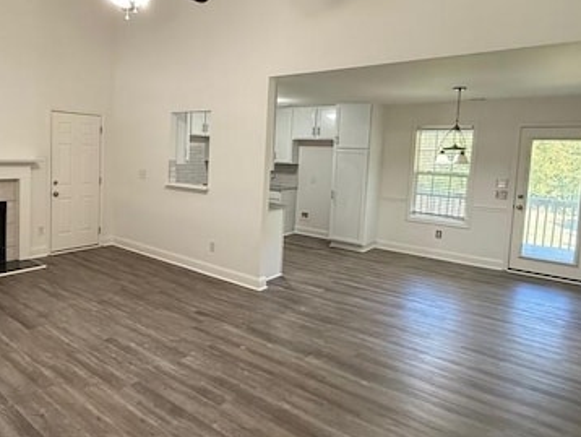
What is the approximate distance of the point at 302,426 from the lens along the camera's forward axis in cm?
265

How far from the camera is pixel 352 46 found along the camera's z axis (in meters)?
4.06

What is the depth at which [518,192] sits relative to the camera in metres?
6.79

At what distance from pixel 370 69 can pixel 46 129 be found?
14.2 ft

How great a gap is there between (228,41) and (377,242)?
14.8ft

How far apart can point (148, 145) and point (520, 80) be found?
178 inches

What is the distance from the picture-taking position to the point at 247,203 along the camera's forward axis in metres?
4.99

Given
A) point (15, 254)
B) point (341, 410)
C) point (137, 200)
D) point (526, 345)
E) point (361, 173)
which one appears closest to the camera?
point (341, 410)

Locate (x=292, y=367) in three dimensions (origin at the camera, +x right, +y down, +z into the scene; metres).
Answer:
(-0.03, 1.09, 3.31)

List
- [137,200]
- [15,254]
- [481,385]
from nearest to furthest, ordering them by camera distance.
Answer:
[481,385], [15,254], [137,200]

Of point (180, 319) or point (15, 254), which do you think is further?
point (15, 254)

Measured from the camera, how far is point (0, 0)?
177 inches

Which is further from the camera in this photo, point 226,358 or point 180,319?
point 180,319

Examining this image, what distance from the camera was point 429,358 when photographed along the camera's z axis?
12.4 ft

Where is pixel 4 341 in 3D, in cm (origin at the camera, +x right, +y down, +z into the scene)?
(-231, 100, 307)

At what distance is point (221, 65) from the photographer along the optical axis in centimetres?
501

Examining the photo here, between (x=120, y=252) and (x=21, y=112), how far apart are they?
244cm

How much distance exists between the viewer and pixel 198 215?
17.9 ft

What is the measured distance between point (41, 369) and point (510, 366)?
353cm

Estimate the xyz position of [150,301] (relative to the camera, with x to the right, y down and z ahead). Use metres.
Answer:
(-1.49, 0.86, 4.27)

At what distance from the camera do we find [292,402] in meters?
2.88

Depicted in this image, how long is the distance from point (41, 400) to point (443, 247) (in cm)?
627

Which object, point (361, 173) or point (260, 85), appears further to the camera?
point (361, 173)
